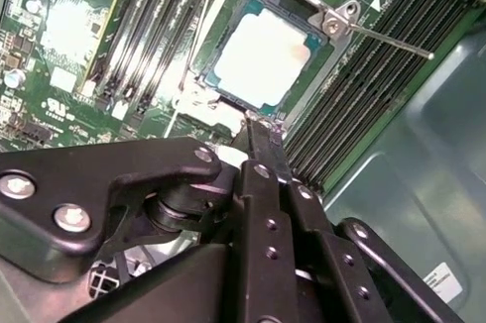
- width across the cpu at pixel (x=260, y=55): 4.3 cm
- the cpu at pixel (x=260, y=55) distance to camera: 21.4 cm
